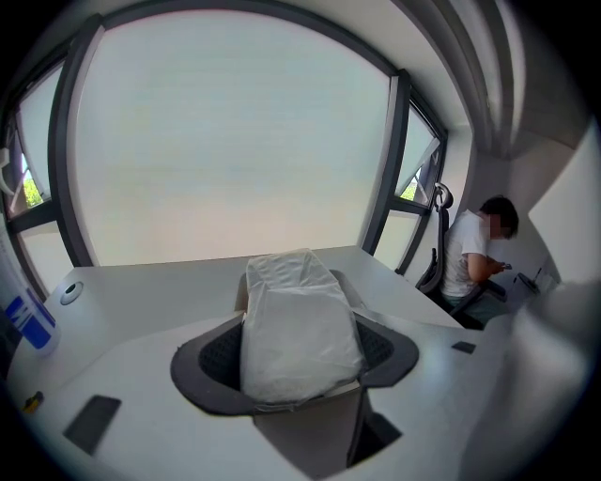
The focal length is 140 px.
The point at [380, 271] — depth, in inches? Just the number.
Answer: 11
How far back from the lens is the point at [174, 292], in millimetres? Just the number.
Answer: 156
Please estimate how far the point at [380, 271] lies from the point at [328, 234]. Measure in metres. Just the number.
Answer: 0.54
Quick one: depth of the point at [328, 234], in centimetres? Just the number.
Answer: 82
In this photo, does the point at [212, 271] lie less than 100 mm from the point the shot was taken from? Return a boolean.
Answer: false
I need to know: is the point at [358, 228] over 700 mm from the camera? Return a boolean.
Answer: true
